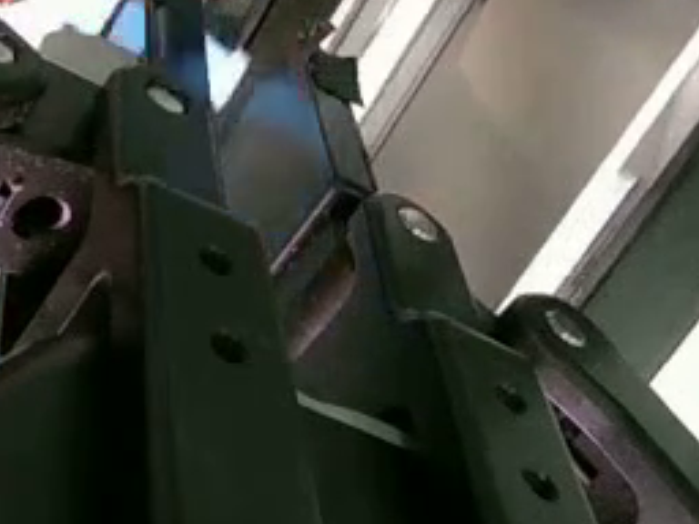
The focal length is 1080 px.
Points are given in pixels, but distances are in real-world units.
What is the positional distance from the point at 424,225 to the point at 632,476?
35mm

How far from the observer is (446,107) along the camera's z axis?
0.317m

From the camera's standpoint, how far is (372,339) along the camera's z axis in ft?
0.378

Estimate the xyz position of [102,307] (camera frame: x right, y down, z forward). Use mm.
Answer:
(-21, 4, 91)

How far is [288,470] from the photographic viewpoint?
3.01 inches

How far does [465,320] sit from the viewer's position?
120mm

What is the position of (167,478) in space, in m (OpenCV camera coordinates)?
(-0.012, 0.014, 0.069)

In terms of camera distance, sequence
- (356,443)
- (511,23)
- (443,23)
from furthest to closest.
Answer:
1. (443,23)
2. (511,23)
3. (356,443)

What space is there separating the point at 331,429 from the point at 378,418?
13 millimetres

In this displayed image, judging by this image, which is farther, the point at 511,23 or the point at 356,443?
the point at 511,23

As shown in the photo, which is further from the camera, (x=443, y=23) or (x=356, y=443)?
(x=443, y=23)

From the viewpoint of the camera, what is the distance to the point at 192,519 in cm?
6.8

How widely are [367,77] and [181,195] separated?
0.091m

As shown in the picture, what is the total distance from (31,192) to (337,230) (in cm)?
4.1

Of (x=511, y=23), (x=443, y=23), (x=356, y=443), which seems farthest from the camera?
(x=443, y=23)

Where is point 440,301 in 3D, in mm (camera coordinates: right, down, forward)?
(9, 4, 120)

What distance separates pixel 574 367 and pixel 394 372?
2.3 centimetres

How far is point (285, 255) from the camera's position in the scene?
0.454ft

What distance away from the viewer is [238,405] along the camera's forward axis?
0.079m

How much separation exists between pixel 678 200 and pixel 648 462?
7.5 centimetres

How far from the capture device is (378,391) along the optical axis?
0.110 metres

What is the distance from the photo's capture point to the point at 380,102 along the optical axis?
0.347 m
